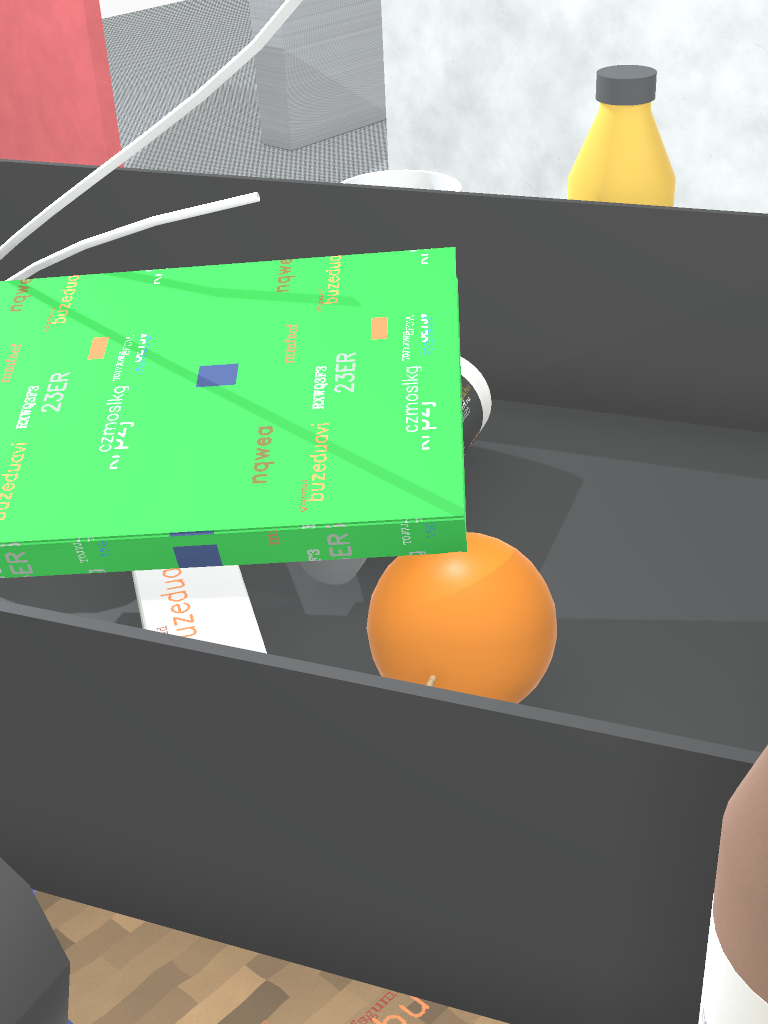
How far off is the spot at pixel <520, 450> from whoever took this picture?
[1] 0.249 m [2] 0.417 m [3] 0.698 m [4] 1.169 m
=> 3
What's the camera depth reading for the spot at pixel <364, 282>?
[1] 1.009 m [2] 0.580 m
=> 2
I need to know which of the spot at pixel <278, 23> and the spot at pixel <541, 319> is farther from the camera.
[1] the spot at pixel <541, 319> [2] the spot at pixel <278, 23>
=> 1
The spot at pixel <641, 617> is less than 0.82 m from camera, true?
[1] No [2] Yes
=> 2
The spot at pixel <404, 127> — depth?
[1] 1.284 m [2] 0.682 m
=> 1
Find the real distance, not the image one, between the spot at pixel <278, 23> and the spot at pixel <520, 450>.
[1] 0.296 m [2] 0.147 m [3] 0.595 m [4] 0.073 m
=> 1
Estimate how far from the lens the spot at pixel <238, 414> is.
[1] 0.252 m [2] 0.364 m [3] 0.526 m [4] 0.759 m
=> 3
